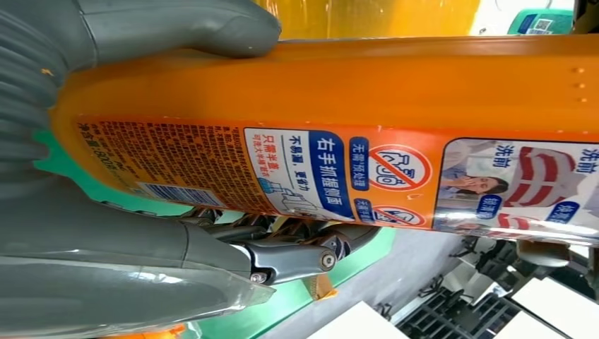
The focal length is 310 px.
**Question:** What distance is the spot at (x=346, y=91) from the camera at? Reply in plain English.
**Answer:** Measured from the camera, the spot at (x=346, y=91) is 3.8 inches away.

